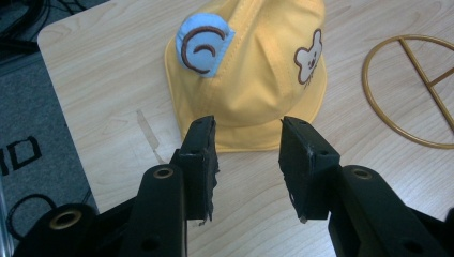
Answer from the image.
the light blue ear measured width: 3.6 centimetres
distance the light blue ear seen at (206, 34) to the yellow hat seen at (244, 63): 4.7 centimetres
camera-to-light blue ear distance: 15.6 centimetres
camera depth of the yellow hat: 19.3 centimetres
